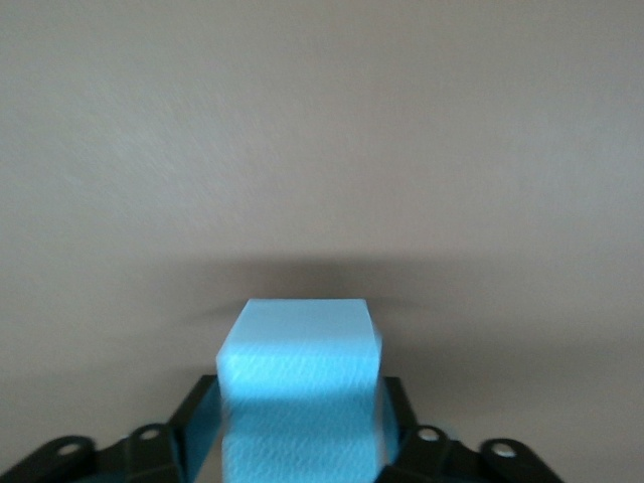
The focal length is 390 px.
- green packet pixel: not in frame
- spatial distance the surface at 518,349 to the surface at 334,103: 18.2 cm
- viewer distance to the surface at 217,263: 20.7 cm
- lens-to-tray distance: not in this picture
- pixel of the blue block: 299,353
